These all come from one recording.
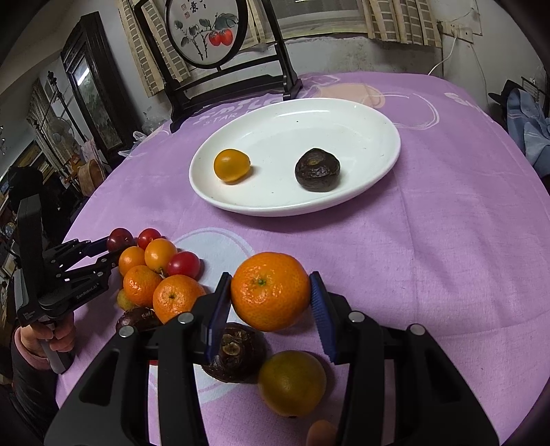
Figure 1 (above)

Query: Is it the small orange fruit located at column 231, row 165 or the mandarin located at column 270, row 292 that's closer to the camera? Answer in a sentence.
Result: The nearer one is the mandarin.
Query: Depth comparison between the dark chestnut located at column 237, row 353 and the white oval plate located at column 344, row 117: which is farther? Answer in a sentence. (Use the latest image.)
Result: That's the white oval plate.
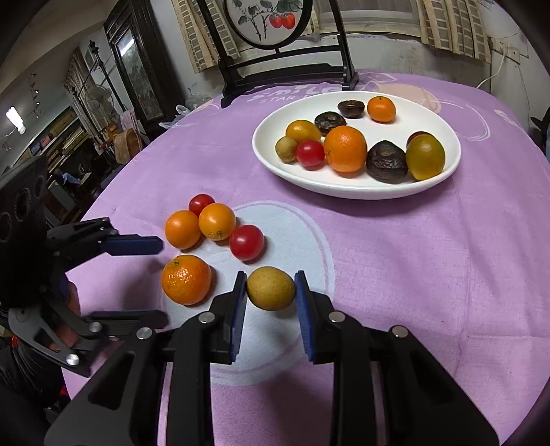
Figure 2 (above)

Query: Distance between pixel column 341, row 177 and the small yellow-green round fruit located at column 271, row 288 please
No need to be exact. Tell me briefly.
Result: Roughly 141mm in a straight line.
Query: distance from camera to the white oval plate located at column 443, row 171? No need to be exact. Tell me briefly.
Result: Around 134mm.
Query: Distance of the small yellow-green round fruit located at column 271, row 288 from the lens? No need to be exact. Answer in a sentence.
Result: The camera is 106mm from the small yellow-green round fruit located at column 271, row 288.
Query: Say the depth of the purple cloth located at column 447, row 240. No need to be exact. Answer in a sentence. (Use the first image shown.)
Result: It's roughly 126mm from the lens.
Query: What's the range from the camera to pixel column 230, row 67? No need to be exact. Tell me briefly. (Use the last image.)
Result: About 479mm from the camera.
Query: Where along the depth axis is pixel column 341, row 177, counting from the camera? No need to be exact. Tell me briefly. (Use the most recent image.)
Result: About 199mm from the camera.
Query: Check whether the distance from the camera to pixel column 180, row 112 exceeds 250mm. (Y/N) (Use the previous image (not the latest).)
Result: Y.
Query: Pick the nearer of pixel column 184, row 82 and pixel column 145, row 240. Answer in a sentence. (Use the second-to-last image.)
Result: That would be pixel column 145, row 240.
